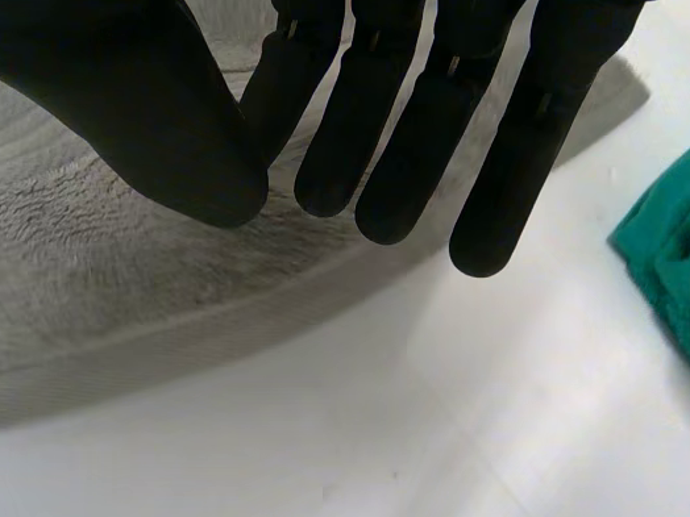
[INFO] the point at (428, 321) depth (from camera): 200 mm.
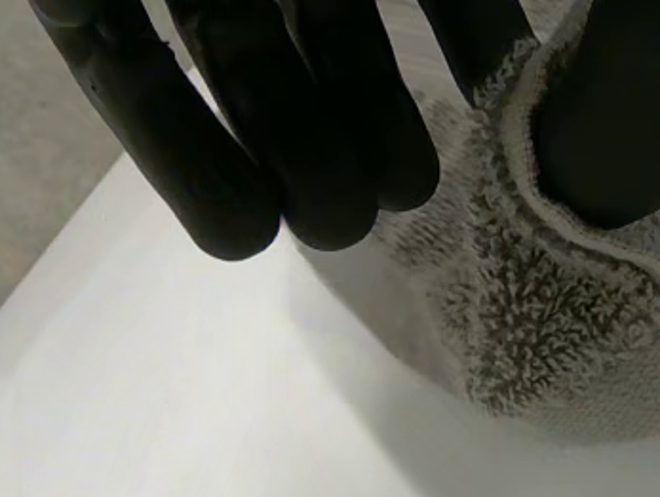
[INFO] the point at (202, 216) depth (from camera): 120 mm.
